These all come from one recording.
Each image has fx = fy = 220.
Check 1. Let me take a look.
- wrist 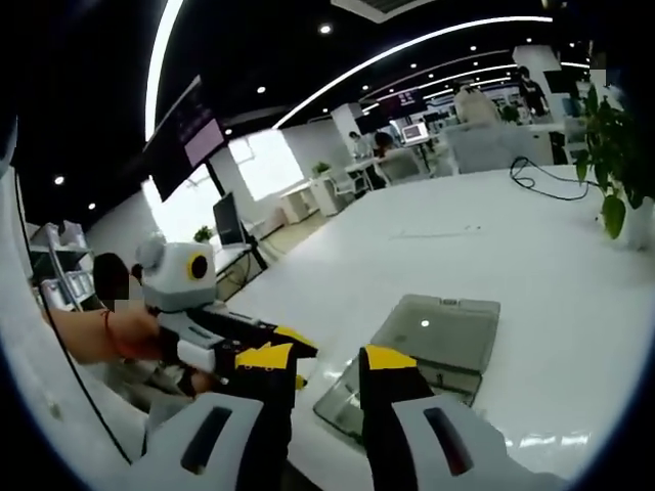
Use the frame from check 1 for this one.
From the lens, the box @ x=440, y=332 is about 247mm away.
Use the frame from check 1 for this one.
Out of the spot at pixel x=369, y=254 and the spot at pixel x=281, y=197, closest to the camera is the spot at pixel x=369, y=254.
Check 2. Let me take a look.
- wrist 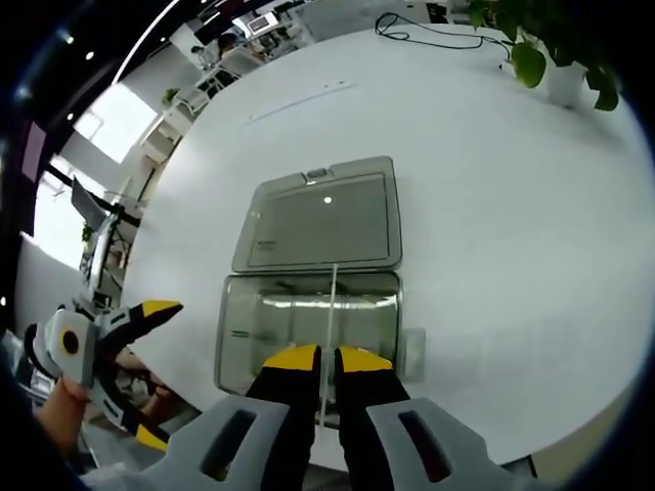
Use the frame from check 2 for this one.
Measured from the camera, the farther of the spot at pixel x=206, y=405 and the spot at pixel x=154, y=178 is the spot at pixel x=154, y=178.
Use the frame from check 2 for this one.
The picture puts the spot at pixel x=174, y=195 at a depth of 451mm.
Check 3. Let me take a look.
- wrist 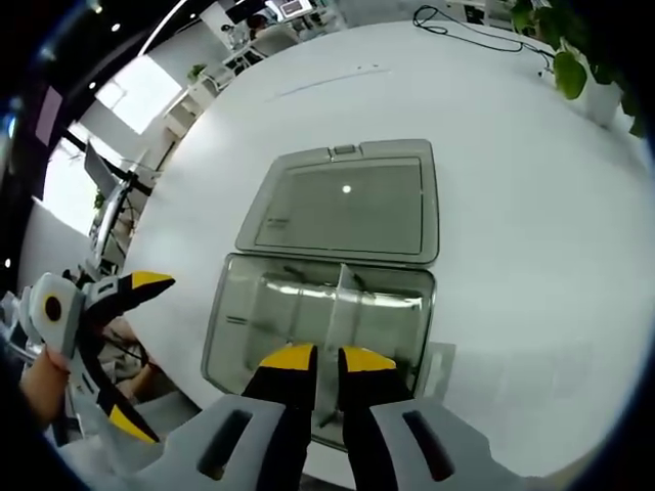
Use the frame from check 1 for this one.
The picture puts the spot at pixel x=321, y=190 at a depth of 3999mm.
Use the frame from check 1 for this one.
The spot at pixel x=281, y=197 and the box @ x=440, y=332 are 5003mm apart.
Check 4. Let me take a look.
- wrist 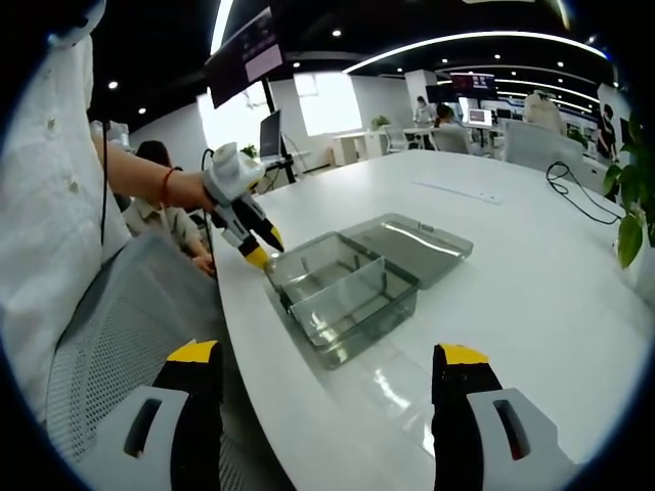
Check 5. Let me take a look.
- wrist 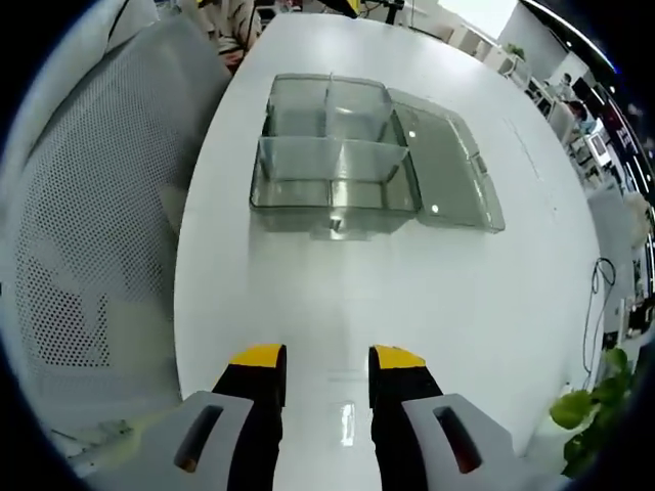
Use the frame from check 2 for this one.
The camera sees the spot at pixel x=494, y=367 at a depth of 117mm.
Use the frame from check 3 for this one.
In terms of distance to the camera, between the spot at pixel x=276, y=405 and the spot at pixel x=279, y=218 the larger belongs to the spot at pixel x=279, y=218.
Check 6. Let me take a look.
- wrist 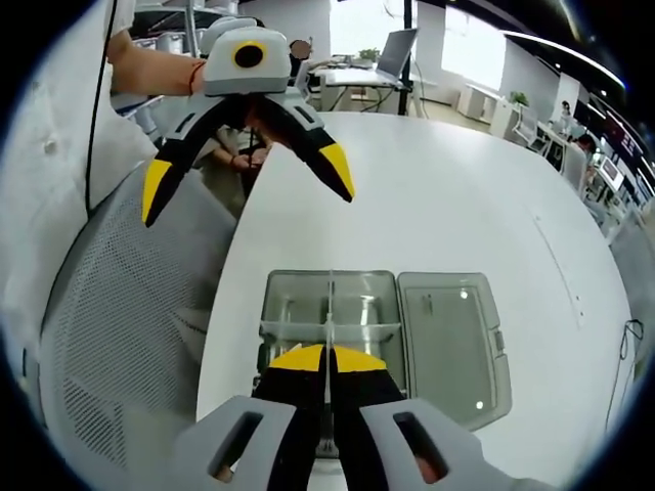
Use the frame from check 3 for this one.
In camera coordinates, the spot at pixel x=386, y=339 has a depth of 143mm.
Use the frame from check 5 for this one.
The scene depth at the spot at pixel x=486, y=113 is 285mm.
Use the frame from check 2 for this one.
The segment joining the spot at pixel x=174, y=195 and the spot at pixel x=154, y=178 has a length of 4420mm.
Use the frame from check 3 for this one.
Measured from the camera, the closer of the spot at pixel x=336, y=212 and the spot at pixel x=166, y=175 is the spot at pixel x=336, y=212.
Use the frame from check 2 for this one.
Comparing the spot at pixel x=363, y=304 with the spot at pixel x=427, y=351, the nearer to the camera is the spot at pixel x=427, y=351.
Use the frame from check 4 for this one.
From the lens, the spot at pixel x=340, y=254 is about 317mm away.
